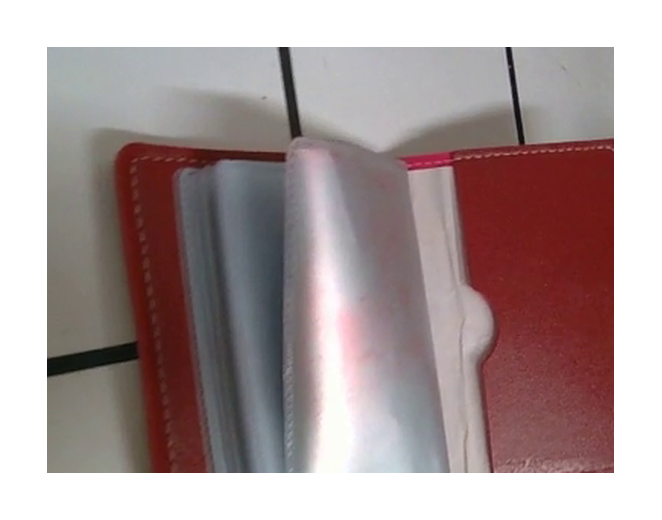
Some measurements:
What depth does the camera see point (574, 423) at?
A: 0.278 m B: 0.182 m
B
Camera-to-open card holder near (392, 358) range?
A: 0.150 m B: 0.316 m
A
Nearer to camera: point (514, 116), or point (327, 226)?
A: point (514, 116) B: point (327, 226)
B
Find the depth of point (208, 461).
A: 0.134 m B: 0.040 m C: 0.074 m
A
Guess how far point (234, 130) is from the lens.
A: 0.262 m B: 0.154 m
B
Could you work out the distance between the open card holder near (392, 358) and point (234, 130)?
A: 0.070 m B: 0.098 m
A
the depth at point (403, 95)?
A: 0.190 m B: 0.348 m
A
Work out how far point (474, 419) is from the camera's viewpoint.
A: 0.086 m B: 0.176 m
B
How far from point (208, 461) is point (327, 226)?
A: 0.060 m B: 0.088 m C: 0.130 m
A
